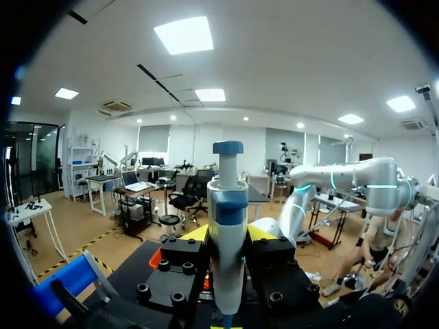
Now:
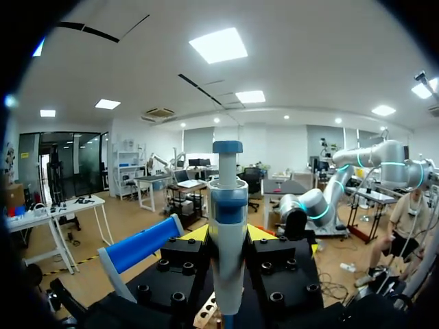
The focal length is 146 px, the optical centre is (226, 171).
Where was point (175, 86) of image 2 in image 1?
[133, 77]
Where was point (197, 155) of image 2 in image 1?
[150, 153]
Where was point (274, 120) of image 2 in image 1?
[233, 121]
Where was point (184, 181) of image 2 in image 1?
[133, 184]
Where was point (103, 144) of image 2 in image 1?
[60, 138]
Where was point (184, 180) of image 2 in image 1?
[132, 182]
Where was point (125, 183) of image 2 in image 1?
[78, 182]
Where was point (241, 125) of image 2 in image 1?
[197, 124]
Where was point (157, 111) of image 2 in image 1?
[114, 104]
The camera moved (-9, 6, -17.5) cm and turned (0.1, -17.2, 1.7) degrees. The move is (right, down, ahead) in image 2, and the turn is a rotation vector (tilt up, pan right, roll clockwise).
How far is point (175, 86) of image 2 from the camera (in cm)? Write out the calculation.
Same point in image 1: (133, 77)
Lens distortion: too large to triangulate
Depth by eye: about 236.6 cm
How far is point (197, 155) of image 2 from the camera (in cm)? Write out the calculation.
Same point in image 1: (150, 153)
Lens distortion: too large to triangulate
Depth by eye: about 611.6 cm
